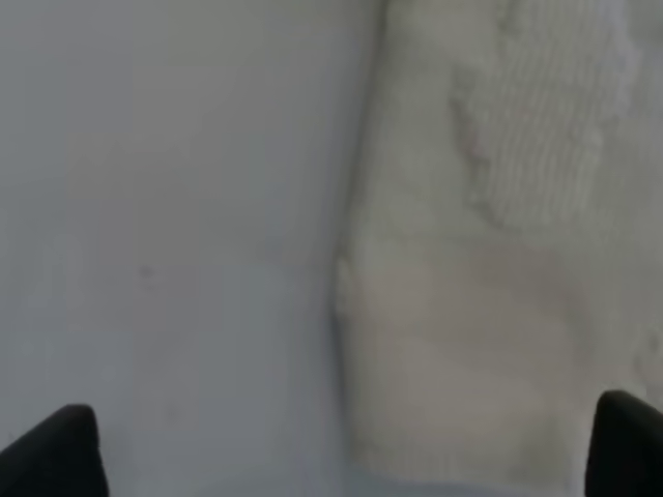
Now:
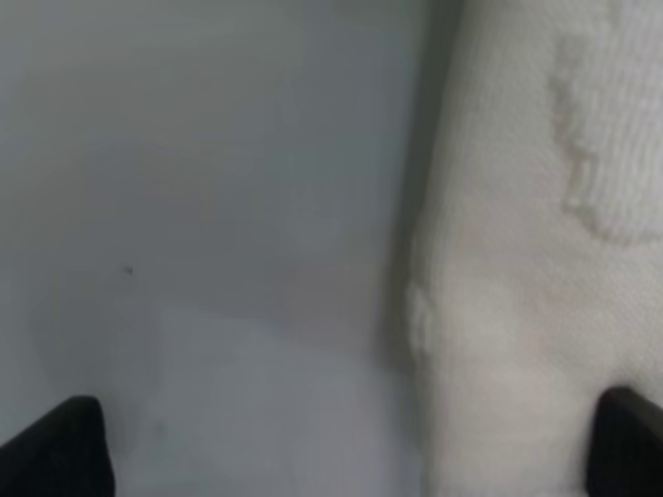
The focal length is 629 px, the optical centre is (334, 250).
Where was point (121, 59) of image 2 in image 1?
[131, 96]
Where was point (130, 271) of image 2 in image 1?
[126, 264]
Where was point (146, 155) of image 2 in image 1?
[146, 171]
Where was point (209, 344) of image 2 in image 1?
[188, 326]
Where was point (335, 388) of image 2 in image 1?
[288, 366]
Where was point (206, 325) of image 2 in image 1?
[186, 310]
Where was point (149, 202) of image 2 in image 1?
[146, 208]
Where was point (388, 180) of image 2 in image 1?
[334, 198]
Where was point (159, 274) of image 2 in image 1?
[149, 267]
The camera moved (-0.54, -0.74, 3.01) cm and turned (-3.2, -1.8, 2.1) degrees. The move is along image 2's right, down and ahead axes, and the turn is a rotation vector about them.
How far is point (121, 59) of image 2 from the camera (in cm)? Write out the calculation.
Same point in image 1: (131, 96)
Lens distortion: small
Corrected for the turn = (131, 96) rotated by (3.2, 1.8, -2.1) degrees = (144, 67)
Shift in x = 144 - 121 = 23 px
Pixels from centre = 144 - 334 = -190 px
Depth = (focal length × move right - pixels from centre × move ahead) / shift = (629 × (-0.54) - (-190) × 3.01) / 23 = (-339.66 - (-571.9)) / 23 = 232.24 / 23 = 10.1 cm
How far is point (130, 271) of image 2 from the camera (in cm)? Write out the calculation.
Same point in image 1: (126, 264)
Lens distortion: small
Corrected for the turn = (126, 264) rotated by (3.2, 1.8, -2.1) degrees = (148, 236)
Shift in y = 236 - 271 = -35 px
Pixels from centre = 236 - 250 = -14 px
Depth = (focal length × move down - pixels from centre × move ahead) / shift = (629 × (-0.74) - (-14) × 3.01) / (-35) = (-465.46 - (-42.14)) / (-35) = -423.32 / (-35) = 12.1 cm
